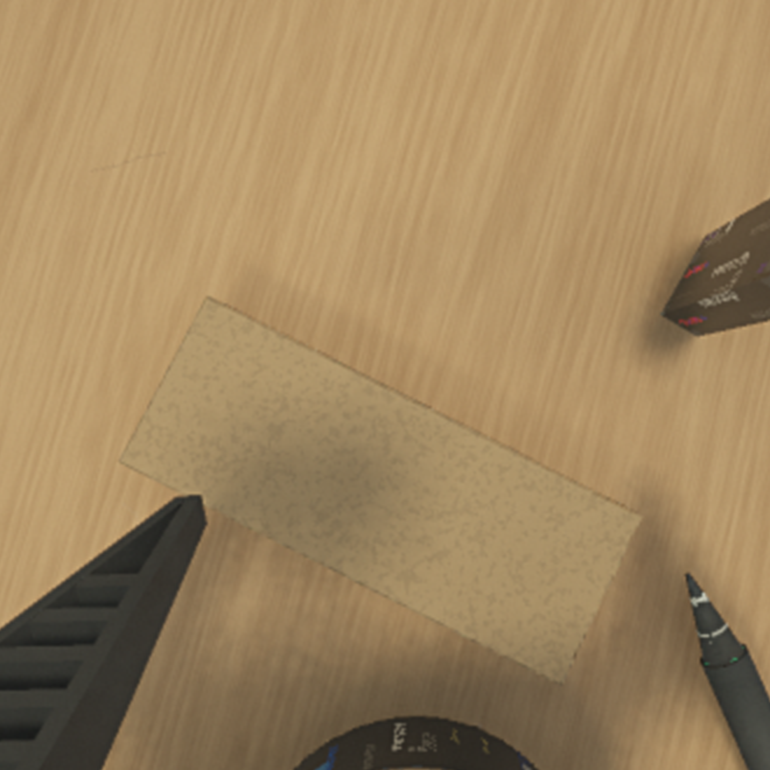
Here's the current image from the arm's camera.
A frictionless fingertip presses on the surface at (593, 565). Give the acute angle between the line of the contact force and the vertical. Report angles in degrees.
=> 0 degrees.
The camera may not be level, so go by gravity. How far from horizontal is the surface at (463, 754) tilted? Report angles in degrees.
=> 90 degrees.
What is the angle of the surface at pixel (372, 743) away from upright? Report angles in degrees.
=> 0 degrees.
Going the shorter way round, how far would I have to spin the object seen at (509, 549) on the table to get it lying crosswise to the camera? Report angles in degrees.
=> 27 degrees.
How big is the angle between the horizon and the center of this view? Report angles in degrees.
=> 87 degrees.
